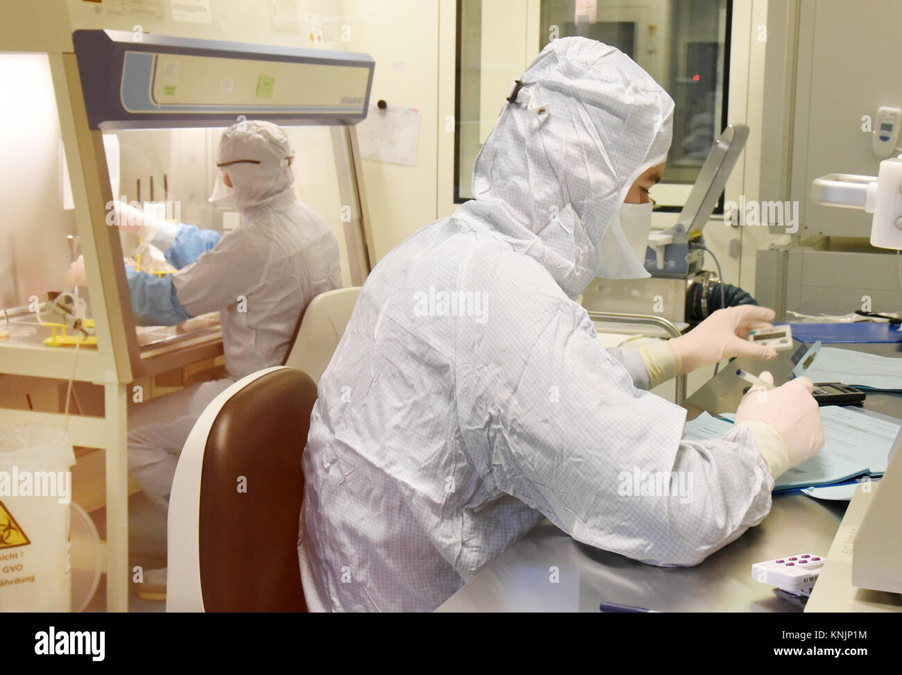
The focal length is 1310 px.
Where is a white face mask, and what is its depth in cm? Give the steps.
Position in the image: (626, 243)
Edge pixels: (616, 278), (637, 204)
Size in the image = √((637 − 616)² + (278 − 204)²) = 77 px
Actual size ≈ 13.9 cm
Distance = focal length × actual size / size in the image = 1310 × 13.9 / 77 = 236.5 cm
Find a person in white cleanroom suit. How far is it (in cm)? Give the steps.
Position in the image: (529, 372)
Edge pixels: (415, 606), (659, 87)
Size in the image = √((659 − 415)² + (606 − 87)²) = 573 px
Actual size ≈ 90.7 cm
Distance = focal length × actual size / size in the image = 1310 × 90.7 / 573 = 207.4 cm
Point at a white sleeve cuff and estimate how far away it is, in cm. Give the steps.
Position in the image: (769, 446)
Edge pixels: (753, 420), (784, 470)
Size in the image = √((784 − 753)² + (470 − 420)²) = 59 px
Actual size ≈ 9.2 cm
Distance = focal length × actual size / size in the image = 1310 × 9.2 / 59 = 204.3 cm
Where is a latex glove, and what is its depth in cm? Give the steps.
Position in the image: (722, 338)
Edge pixels: (674, 356), (773, 317)
Size in the image = √((773 − 674)² + (356 − 317)²) = 106 px
Actual size ≈ 21.1 cm
Distance = focal length × actual size / size in the image = 1310 × 21.1 / 106 = 260.8 cm
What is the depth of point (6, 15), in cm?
294.3
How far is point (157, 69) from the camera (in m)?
3.173
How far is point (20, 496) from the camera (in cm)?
298.7
